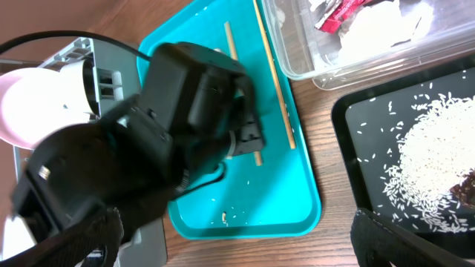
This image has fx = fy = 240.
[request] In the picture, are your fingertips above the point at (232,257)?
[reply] yes
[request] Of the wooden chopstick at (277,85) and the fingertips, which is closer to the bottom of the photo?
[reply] the fingertips
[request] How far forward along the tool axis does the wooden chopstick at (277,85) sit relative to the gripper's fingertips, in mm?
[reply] 281
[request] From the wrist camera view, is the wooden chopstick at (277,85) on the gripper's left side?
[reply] no
